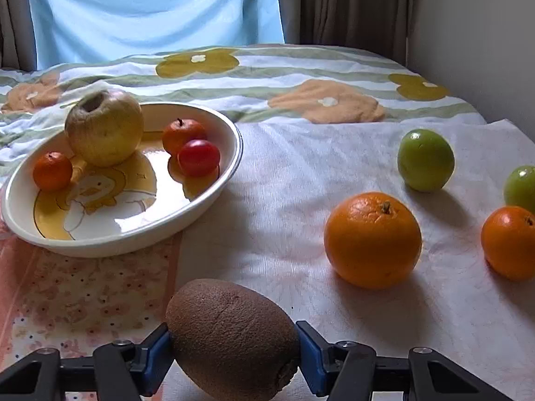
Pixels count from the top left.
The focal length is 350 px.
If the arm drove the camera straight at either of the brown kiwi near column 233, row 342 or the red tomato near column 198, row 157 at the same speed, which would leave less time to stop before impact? The brown kiwi
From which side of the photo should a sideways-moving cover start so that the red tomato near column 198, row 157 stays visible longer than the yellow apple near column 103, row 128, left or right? Left
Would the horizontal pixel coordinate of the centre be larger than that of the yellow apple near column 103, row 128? Yes
